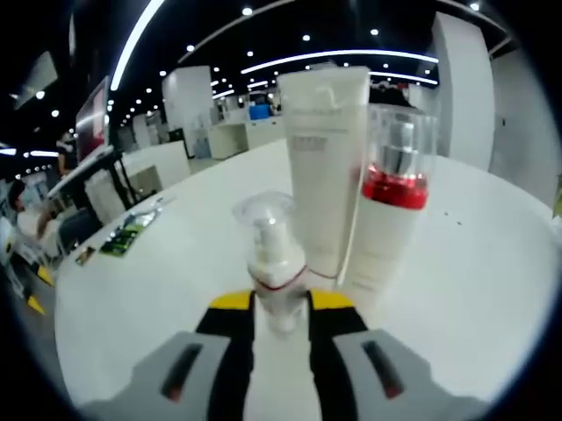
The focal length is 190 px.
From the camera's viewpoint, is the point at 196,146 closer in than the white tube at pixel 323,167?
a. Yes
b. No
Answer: b.
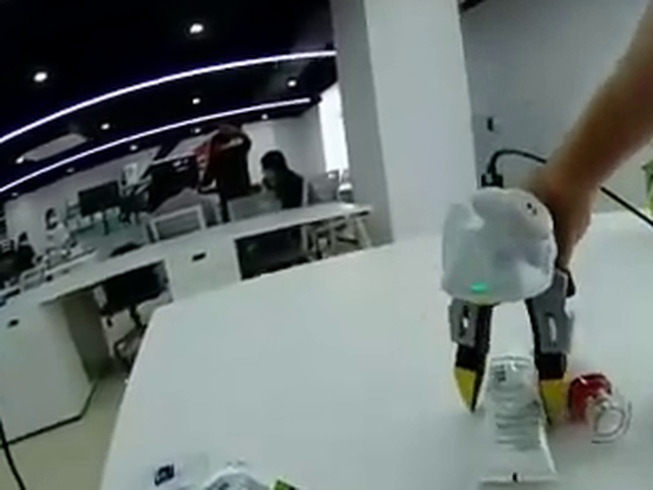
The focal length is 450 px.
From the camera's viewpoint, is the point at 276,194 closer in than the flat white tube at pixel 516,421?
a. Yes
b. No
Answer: b.
